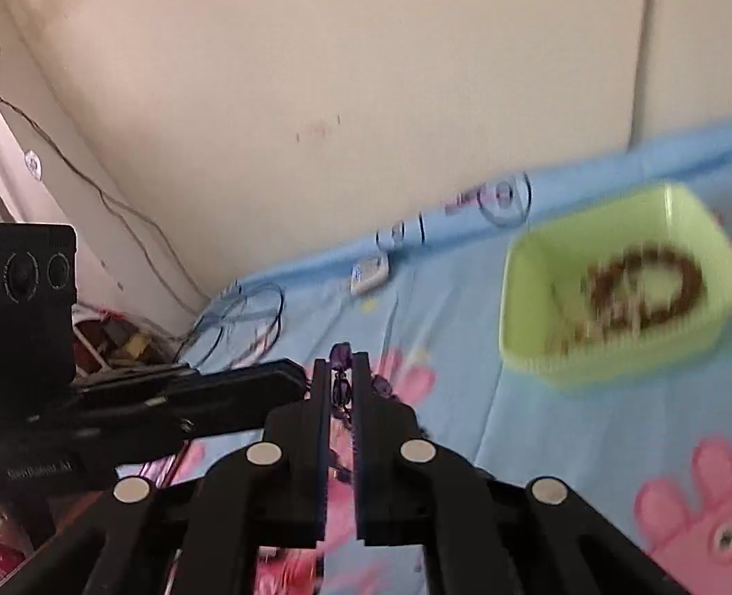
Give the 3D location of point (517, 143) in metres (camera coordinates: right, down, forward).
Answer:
(0.183, -0.179, 0.454)

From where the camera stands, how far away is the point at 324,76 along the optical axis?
19.39 inches

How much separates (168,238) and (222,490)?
0.929 metres

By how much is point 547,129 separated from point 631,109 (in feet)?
0.348

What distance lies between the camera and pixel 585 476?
0.216 metres

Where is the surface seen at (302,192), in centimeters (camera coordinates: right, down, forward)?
(-9.9, -16.5, 64.1)

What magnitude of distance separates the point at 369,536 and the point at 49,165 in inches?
39.93

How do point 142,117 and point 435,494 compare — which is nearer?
point 435,494

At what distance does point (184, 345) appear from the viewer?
816 mm

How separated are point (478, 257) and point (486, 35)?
254mm

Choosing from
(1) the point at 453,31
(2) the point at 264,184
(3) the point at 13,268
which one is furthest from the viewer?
(2) the point at 264,184

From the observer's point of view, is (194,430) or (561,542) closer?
(561,542)

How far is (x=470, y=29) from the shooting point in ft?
1.259

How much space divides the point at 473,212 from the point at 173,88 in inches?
20.70

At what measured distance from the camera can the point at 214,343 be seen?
74.1cm

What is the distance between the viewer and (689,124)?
13.26 inches

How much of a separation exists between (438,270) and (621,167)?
25.0cm

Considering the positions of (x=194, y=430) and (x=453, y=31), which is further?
(x=453, y=31)

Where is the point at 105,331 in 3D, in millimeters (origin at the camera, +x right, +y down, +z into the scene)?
(-617, 93, 870)

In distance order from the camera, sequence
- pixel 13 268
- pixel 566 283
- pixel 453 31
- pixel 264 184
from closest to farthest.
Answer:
pixel 13 268
pixel 566 283
pixel 453 31
pixel 264 184

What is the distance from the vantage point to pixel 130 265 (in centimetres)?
85.0

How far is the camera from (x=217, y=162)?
66.9 cm

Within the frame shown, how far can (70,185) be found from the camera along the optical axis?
75.3 cm
